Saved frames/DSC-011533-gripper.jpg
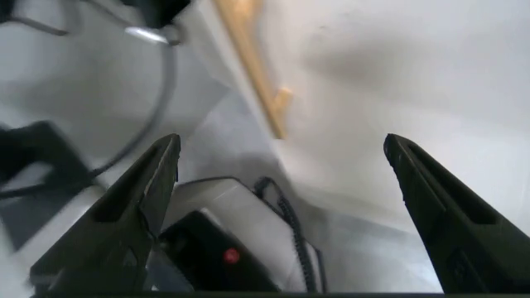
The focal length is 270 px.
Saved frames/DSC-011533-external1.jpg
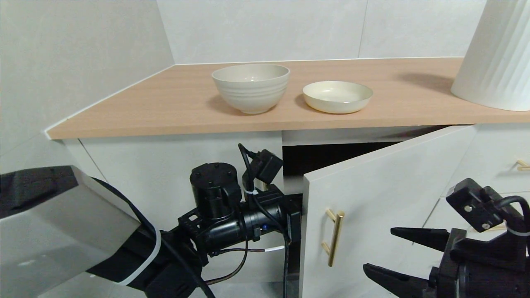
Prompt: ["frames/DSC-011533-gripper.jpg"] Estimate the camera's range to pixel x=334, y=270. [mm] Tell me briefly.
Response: 704mm, roughly.

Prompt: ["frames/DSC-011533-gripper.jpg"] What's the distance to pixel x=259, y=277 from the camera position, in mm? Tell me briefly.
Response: I'd estimate 572mm.

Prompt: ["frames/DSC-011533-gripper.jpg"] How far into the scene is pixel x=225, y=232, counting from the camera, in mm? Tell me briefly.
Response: It's 626mm away.

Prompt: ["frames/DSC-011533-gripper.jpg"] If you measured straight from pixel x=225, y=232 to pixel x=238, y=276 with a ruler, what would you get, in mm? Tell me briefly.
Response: Around 99mm, point to point.

